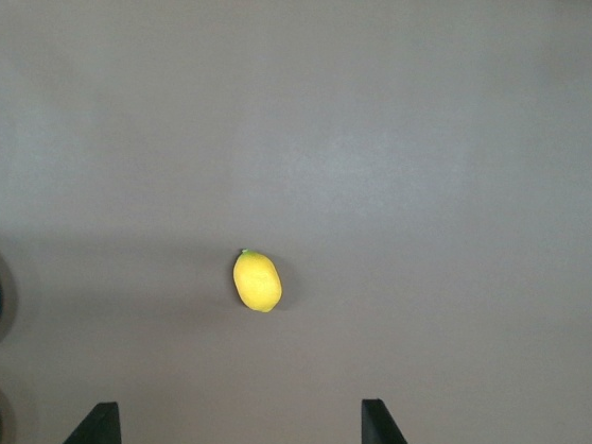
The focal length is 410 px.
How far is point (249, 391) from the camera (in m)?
0.632
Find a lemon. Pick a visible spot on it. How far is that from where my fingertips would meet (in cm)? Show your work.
Where the fingertips would meet: pixel (241, 406), depth ≈ 16.4 cm
Lemon: pixel (256, 275), depth ≈ 55.1 cm
Ahead = object depth - fingertip depth = 55.1 - 16.4 = 38.7 cm
Right of the fingertips ≈ -0.6 cm
Down from the fingertips ≈ -3.4 cm
Total distance = sqrt(ahead^2 + right^2 + down^2) = sqrt(38.7^2 + (-0.6)^2 + (-3.4)^2) = 38.9 cm
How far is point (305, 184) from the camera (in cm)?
59.1
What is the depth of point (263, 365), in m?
0.626
